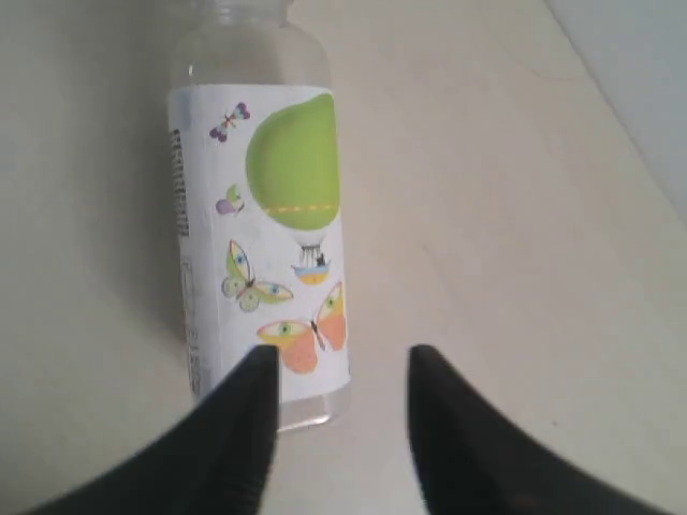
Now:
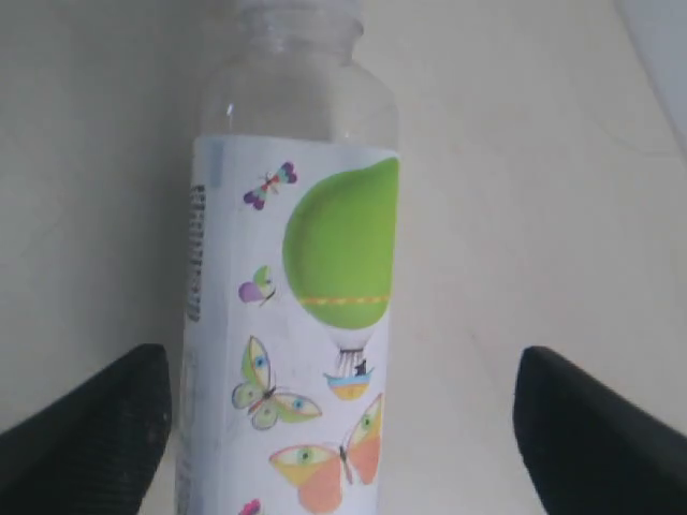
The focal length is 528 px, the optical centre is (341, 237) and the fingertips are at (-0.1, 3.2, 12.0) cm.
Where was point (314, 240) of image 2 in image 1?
[269, 162]
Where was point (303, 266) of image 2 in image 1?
[263, 183]
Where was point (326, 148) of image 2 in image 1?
[271, 89]
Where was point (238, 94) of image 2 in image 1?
[197, 56]
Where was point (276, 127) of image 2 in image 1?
[230, 77]
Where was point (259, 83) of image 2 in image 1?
[212, 45]
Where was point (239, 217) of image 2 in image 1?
[208, 149]
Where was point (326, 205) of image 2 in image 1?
[276, 134]
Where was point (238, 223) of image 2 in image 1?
[208, 154]
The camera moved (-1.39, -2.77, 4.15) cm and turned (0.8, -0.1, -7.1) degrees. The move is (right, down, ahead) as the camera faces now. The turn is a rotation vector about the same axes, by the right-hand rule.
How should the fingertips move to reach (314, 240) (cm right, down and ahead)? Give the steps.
Same point in image 1: (269, 162)
Lens distortion: small
Without the rotation = (269, 162) rotated by (-0.8, 0.1, 7.1) degrees = (279, 161)
Shift in y = 161 - 240 = -79 px
Pixels from centre = 161 - 237 = -76 px
Depth = (focal length * move down - pixels from centre * move ahead) / shift = (528 * (-2.77) - (-76) * 4.15) / (-79) = (-1462.56 - (-315.4)) / (-79) = -1147.16 / (-79) = 14.5 cm
Right of the camera = (x - centre x) * depth / focal length = (314 - 341) * 14.5 / 528 = -0.7 cm
Down from the camera = (y - centre y) * depth / focal length = (240 - 237) * 14.5 / 528 = 0.1 cm
Offset = (right, down, depth) - fingertips = (-0.7, 0.1, 14.5) - (-0.1, 3.2, 12.0) = (-0.6, -3.1, 2.5) cm
Between the fingers? no
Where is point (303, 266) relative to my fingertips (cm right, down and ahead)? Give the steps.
Same point in image 1: (263, 183)
Lens distortion: small
Without the rotation = (263, 183) rotated by (-0.8, 0.1, 7.1) degrees = (271, 181)
Shift in y = 181 - 266 = -85 px
Pixels from centre = 181 - 237 = -56 px
Depth = (focal length * move down - pixels from centre * move ahead) / shift = (528 * (-2.77) - (-56) * 4.15) / (-85) = (-1462.56 - (-232.4)) / (-85) = -1230.16 / (-85) = 14.5 cm
Right of the camera = (x - centre x) * depth / focal length = (303 - 341) * 14.5 / 528 = -1.0 cm
Down from the camera = (y - centre y) * depth / focal length = (266 - 237) * 14.5 / 528 = 0.8 cm
Offset = (right, down, depth) - fingertips = (-1.0, 0.8, 14.5) - (-0.1, 3.2, 12.0) = (-0.9, -2.4, 2.5) cm
Between the fingers? no
